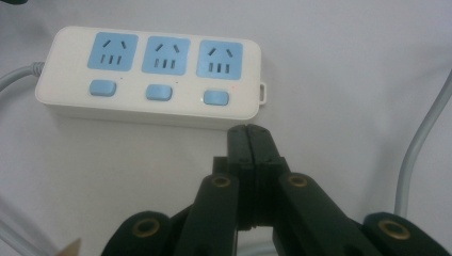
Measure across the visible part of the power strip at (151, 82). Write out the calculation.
Physical size ≈ 7.1 cm
Opposite edges: (149, 122), (155, 33)
Size in the image = √((155 − 149)² + (122 − 33)²) = 89 px
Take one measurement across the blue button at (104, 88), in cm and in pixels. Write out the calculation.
Physical size ≈ 1.8 cm
Opposite edges: (90, 88), (115, 88)
Size in the image = 115 − 90 = 25 px
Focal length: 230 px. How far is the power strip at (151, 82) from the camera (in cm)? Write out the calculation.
Distance from the camera = focal length × physical size ÷ size in the image = 230 × 7.1 ÷ 89 = 18.3 cm
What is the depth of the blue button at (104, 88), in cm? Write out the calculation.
Distance from the camera = focal length × physical size ÷ size in the image = 230 × 1.8 ÷ 25 = 16.6 cm
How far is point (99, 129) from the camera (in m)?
0.19
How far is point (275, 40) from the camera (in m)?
0.22
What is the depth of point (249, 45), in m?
0.19
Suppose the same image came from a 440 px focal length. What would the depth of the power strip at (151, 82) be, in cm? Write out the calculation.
Distance from the camera = focal length × physical size ÷ size in the image = 440 × 7.1 ÷ 89 = 35.1 cm
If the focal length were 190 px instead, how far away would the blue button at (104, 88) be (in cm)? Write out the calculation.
Distance from the camera = focal length × physical size ÷ size in the image = 190 × 1.8 ÷ 25 = 13.7 cm
